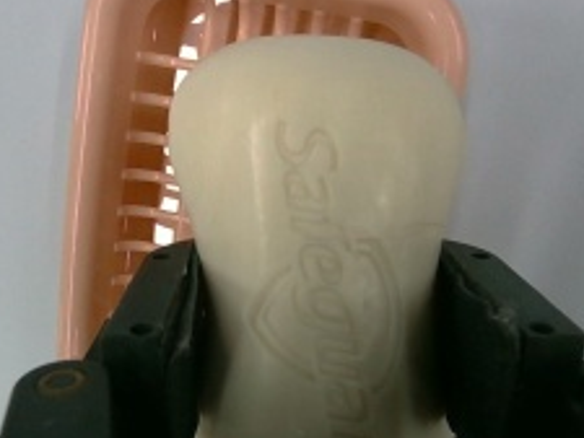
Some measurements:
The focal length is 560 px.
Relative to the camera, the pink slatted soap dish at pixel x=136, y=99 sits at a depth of 14.0 cm.
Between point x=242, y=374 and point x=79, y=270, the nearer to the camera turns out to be point x=242, y=374.
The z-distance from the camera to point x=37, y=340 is 17.9 cm.
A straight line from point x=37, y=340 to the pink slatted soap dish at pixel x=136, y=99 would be 9.1 cm long.
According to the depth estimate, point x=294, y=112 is 8.0 cm from the camera.
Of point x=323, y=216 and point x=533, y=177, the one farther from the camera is point x=533, y=177.
